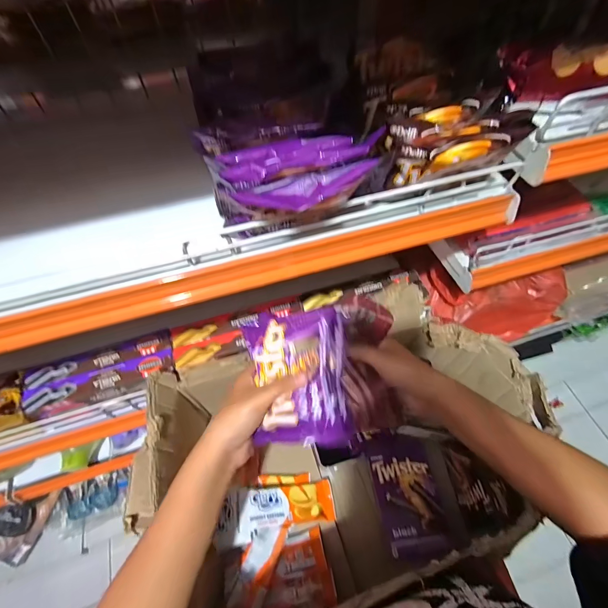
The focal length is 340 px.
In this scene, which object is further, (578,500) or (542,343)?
(542,343)

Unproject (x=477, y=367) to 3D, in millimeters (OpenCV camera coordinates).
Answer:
(261, 96, 507)

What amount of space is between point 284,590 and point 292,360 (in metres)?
0.315

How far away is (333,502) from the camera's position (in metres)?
0.513

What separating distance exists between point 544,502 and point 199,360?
44.3 centimetres

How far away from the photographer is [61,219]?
626 millimetres

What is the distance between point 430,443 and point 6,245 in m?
0.779

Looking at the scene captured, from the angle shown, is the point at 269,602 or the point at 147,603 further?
the point at 269,602

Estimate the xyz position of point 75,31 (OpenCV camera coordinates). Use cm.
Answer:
(-38.9, -46.3, 57.0)

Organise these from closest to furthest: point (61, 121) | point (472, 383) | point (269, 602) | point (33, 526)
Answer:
point (269, 602)
point (472, 383)
point (61, 121)
point (33, 526)

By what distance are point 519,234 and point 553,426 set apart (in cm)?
27.2

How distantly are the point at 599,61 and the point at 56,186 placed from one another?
79.9 cm

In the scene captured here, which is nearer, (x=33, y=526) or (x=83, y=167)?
(x=83, y=167)

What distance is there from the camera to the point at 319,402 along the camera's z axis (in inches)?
13.01

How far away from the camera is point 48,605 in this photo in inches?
34.03

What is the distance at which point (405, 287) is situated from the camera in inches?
20.62

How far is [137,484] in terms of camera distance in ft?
1.229

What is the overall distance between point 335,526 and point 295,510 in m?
0.063

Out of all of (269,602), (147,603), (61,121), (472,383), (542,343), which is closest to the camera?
(147,603)

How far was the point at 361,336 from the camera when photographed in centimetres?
38.8

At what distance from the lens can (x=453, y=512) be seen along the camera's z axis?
0.502 metres

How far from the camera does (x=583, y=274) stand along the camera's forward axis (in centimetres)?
73.3

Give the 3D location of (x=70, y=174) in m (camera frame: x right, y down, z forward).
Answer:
(-0.440, -0.245, 0.632)
